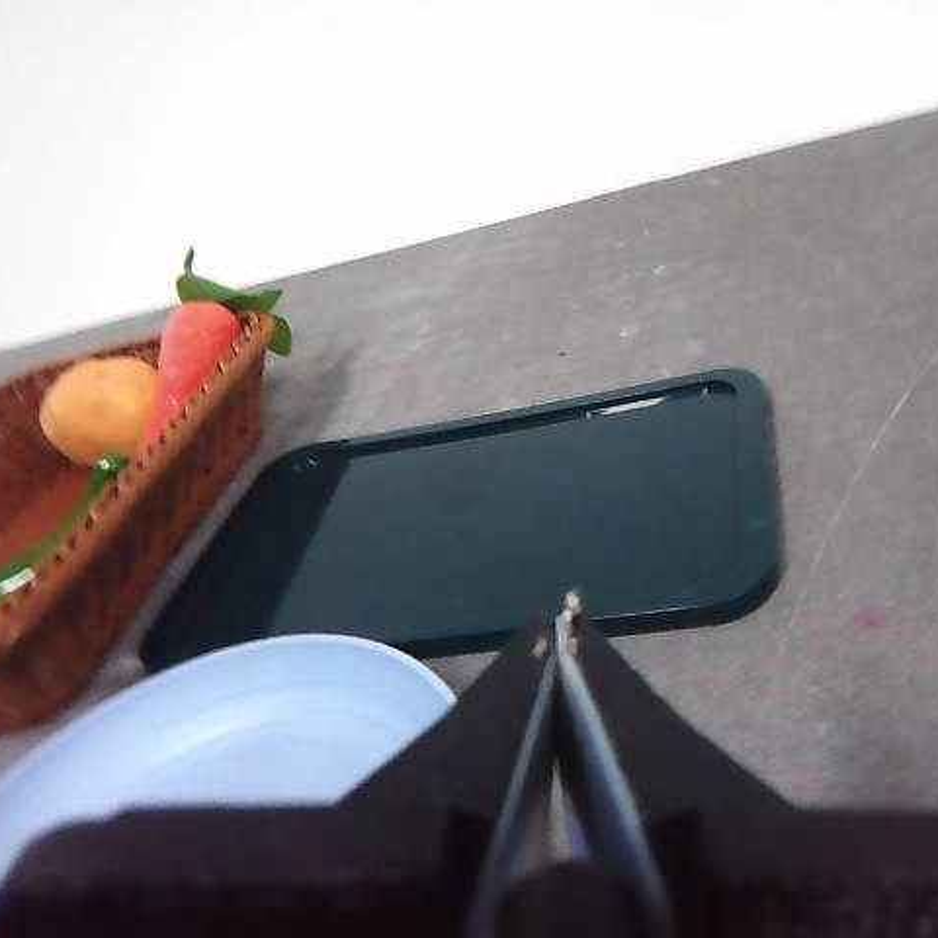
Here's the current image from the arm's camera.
How much up or down, in end-effector terms, separates the jaws' aim from the plate @ (274, 722)? [centimeters] Roughly is fine.
Answer: down 13
What's the left-right separation from the fingertips to the dark tray @ (426, 538)? [centimeters] Roughly is fine.
Answer: left 6
How far to go forward till I'm level with the plate @ (274, 722)? [centimeters] Roughly is fine.
Answer: 15
to reach the plate @ (274, 722) do the jaws go right? Answer yes or no.
Answer: no
How far must you still advance to be level with the dark tray @ (426, 538)? [centimeters] Roughly is fine.
Answer: 24
